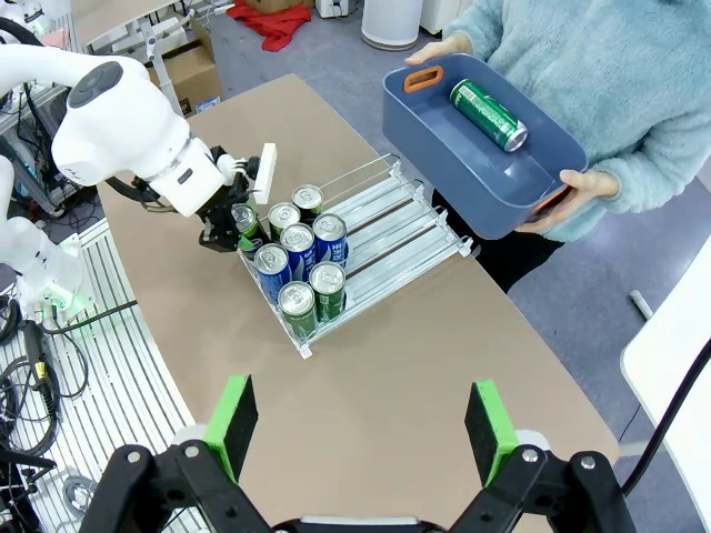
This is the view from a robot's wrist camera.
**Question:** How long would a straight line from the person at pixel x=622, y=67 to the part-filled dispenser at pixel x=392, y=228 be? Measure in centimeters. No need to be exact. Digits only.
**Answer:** 51

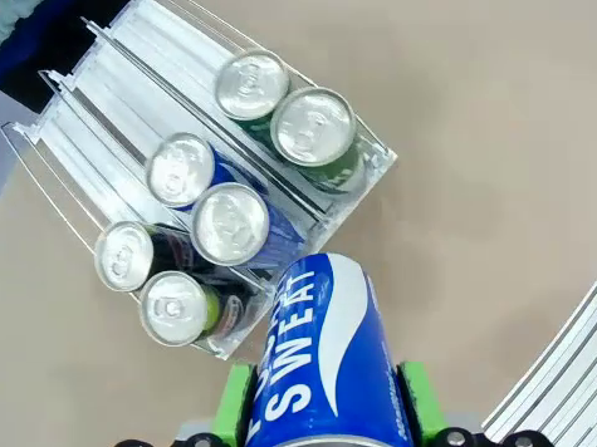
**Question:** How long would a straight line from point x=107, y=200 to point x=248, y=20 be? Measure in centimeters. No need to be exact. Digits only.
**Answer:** 24

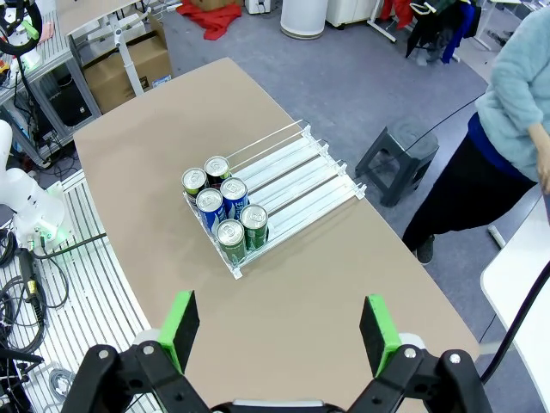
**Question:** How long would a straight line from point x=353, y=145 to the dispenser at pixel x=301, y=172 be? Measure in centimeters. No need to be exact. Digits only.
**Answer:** 130

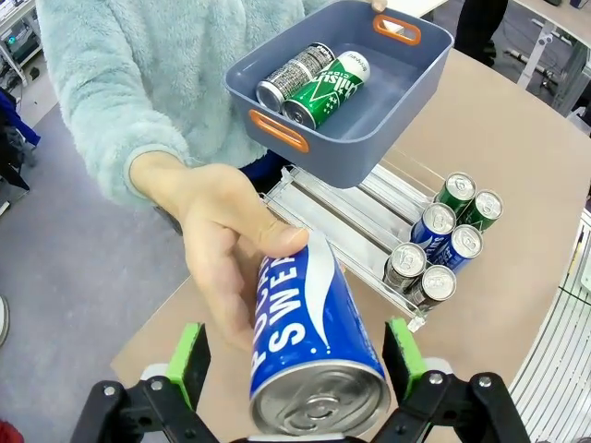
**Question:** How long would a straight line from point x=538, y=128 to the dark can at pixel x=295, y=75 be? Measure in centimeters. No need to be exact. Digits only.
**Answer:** 70

